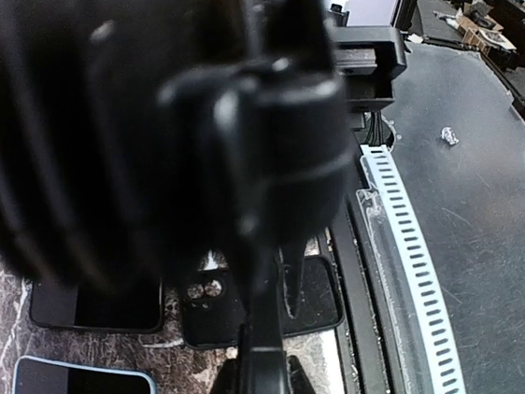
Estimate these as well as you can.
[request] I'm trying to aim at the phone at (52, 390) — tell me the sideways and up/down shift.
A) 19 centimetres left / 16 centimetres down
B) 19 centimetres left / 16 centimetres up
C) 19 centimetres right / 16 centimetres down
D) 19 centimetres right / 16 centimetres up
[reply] A) 19 centimetres left / 16 centimetres down
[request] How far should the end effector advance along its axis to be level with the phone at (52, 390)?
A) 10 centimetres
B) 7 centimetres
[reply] B) 7 centimetres
